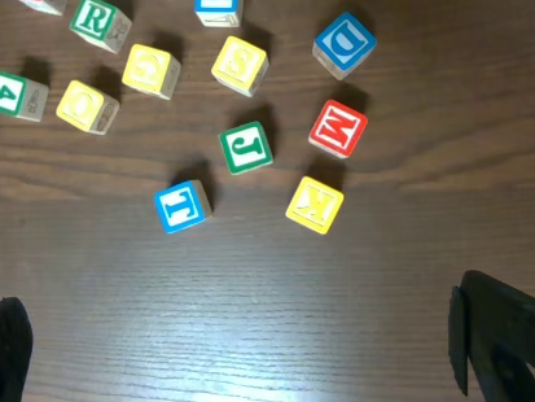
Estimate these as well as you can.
object width the green-R wooden cube at pixel (x=101, y=25): 0.04 m.
lens-to-yellow block at pixel (x=318, y=200) distance: 0.28 m.
the yellow block at pixel (x=318, y=200) width (real): 0.03 m.
